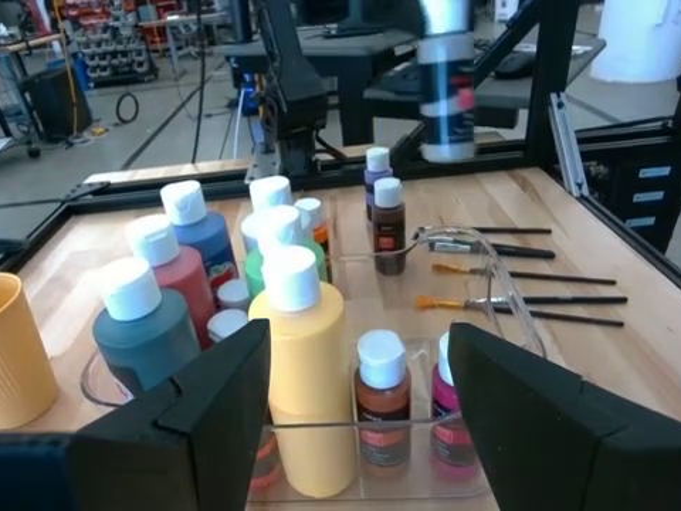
Question: Is the surface at 647,301 less than 30 cm away from where the picture was taken?
Answer: no

Question: Now find how far the surface at 630,84 is from the surface at 247,246. In cm, please. Digits only.
Answer: 442

Question: Find the distance between the surface at 247,246 and the camera. In cm, please. Digits only.
Answer: 30

